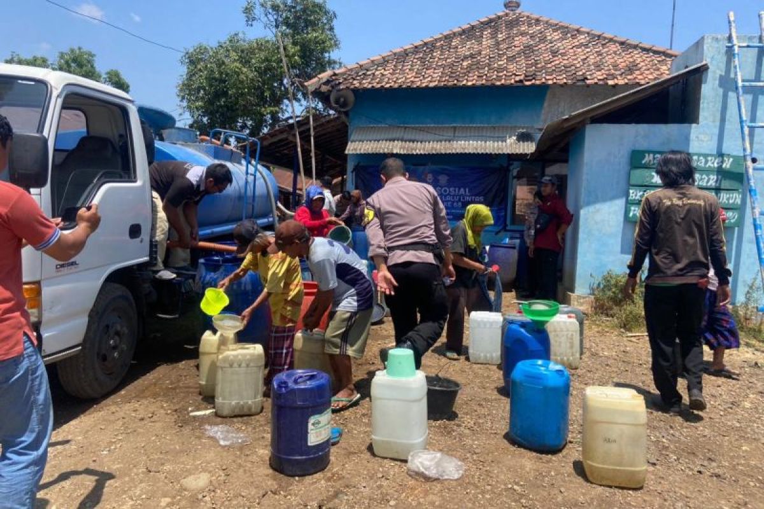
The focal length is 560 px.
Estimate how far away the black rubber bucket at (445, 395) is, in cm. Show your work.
Opposite edges: (437, 375), (437, 420)
Physical span ~ 30.9 cm
Span in pixels = 420 - 375 = 45 px
Depth = focal length * physical span / span in pixels = 560 * 30.9 / 45 = 384.5 cm
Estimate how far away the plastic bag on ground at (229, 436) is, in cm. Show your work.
Opposite edges: (206, 435), (245, 435)
Physical span ~ 25.0 cm
Span in pixels = 245 - 206 = 39 px
Depth = focal length * physical span / span in pixels = 560 * 25.0 / 39 = 359.0 cm
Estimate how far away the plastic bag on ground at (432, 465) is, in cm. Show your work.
Opposite edges: (407, 461), (464, 470)
Physical span ~ 32.2 cm
Span in pixels = sqrt((464 - 407)**2 + (470 - 461)**2) = 58 px
Depth = focal length * physical span / span in pixels = 560 * 32.2 / 58 = 310.9 cm
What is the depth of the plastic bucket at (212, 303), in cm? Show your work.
Opposite edges: (200, 302), (229, 302)
Physical span ~ 22.1 cm
Span in pixels = 229 - 200 = 29 px
Depth = focal length * physical span / span in pixels = 560 * 22.1 / 29 = 426.8 cm
